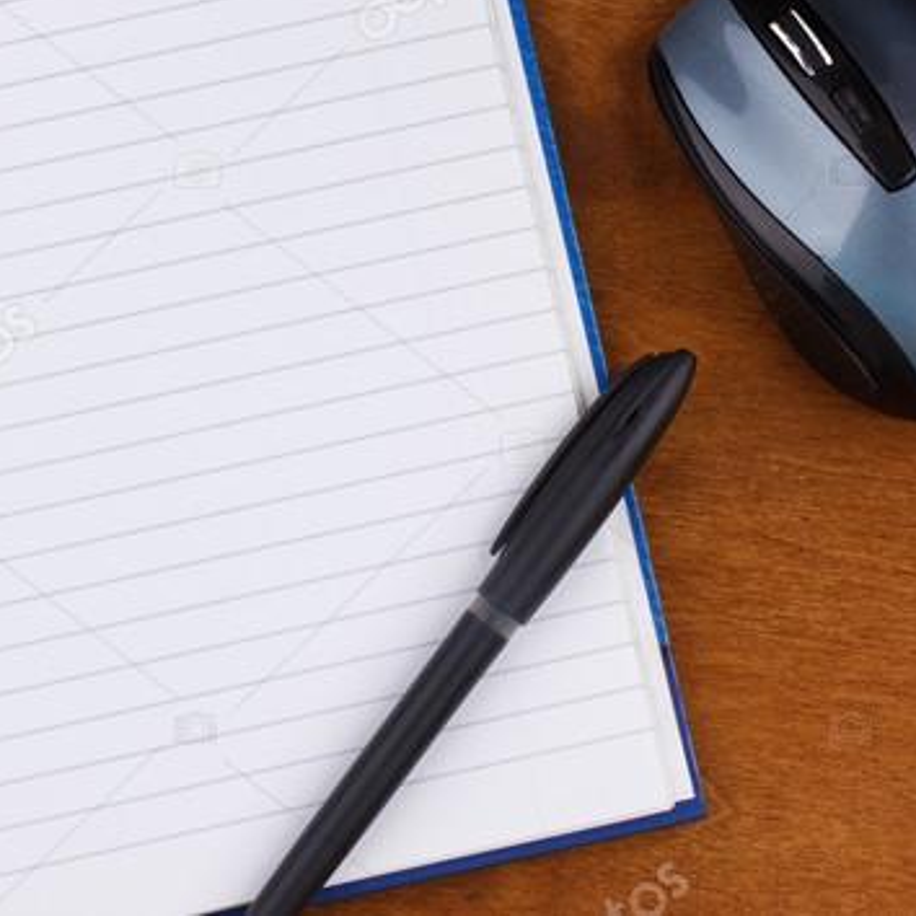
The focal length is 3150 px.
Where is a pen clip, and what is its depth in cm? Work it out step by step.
Location: (570, 446)
Endpoints: (487, 552), (653, 353)
Span in the image = √((653 − 487)² + (552 − 353)²) = 259 px
True span ≈ 4.8 cm
Distance = focal length × true span ÷ span in the image = 3150 × 4.8 ÷ 259 = 58.4 cm
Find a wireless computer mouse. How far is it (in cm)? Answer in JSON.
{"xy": [881, 179], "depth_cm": 56.3}
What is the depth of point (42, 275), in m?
0.594
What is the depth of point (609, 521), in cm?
58.7
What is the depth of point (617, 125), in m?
0.602
